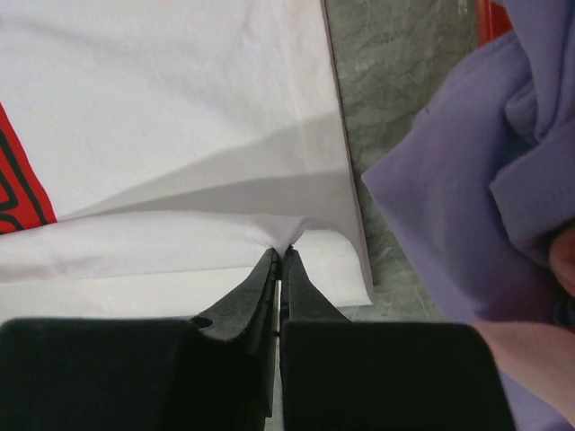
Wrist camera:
[request] I'd like the distance from the camera to pixel column 40, row 201.
[reply] Pixel column 40, row 201 sits about 0.260m away.
[request] I'd like the distance from the camera to pixel column 301, row 155.
[reply] Pixel column 301, row 155 sits about 0.214m away.
[request] I'd like the distance from the camera to pixel column 401, row 32.
[reply] Pixel column 401, row 32 sits about 0.179m away.
[request] I'd like the distance from the camera to pixel column 528, row 371.
[reply] Pixel column 528, row 371 sits about 0.121m away.
[request] I'd like the distance from the camera to pixel column 283, row 286.
[reply] Pixel column 283, row 286 sits about 0.103m away.
[request] I'd like the distance from the camera to pixel column 482, row 176.
[reply] Pixel column 482, row 176 sits about 0.116m away.
[request] Could you work out the distance between pixel column 528, row 371 and pixel column 400, row 285?
[reply] The distance is about 0.119m.
